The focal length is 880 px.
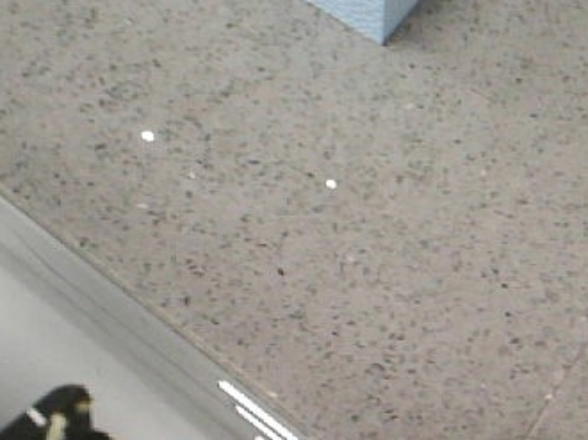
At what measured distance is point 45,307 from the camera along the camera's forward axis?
124.2 centimetres

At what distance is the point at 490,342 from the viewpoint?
305 mm

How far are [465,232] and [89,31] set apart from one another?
0.171m

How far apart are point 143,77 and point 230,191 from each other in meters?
0.061

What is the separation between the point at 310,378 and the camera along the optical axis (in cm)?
30.4

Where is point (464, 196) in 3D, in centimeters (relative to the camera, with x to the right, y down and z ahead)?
(6.4, -0.9, 32.6)

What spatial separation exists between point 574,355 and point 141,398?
95.4 centimetres

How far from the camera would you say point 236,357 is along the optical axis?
12.15 inches

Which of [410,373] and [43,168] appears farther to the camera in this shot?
[43,168]

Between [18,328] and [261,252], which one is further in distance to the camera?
[18,328]

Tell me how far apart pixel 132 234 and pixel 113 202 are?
0.015 meters

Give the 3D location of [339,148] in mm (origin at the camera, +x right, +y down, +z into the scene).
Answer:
(17, -27, 336)

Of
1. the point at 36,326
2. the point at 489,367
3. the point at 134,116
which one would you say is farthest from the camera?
the point at 36,326

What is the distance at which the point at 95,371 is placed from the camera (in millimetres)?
1206

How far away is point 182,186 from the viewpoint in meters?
0.333

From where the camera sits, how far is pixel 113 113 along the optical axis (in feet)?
1.136

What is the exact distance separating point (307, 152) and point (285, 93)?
27mm

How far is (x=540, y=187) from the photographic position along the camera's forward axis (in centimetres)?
32.6

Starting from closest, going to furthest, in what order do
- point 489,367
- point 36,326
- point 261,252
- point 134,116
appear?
1. point 489,367
2. point 261,252
3. point 134,116
4. point 36,326

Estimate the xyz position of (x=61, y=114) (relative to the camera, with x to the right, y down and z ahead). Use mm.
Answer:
(-89, -41, 347)

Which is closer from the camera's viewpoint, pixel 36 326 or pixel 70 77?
pixel 70 77

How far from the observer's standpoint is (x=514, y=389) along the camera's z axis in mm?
299

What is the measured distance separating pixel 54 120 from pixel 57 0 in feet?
0.181
